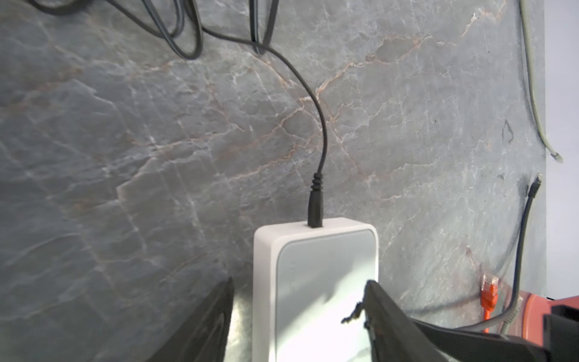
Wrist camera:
In order to align with the black power lead located at (314, 210), should the arm translate left or right?
right
From the jaws, how far left or right is the white switch located at (312, 282)?
right by 1.0 cm
If the hand keeps moving straight where it points, how far until the fingertips are level with the black power lead located at (314, 210)?
2.7 cm
Where is the white switch located at (312, 282) vertically relative to where my hand is pointing, in the wrist camera image?
up by 0.4 cm
How far should the fingers shift up or down, in the wrist frame, to be in line with the black power lead located at (314, 210)?
up by 2.5 cm
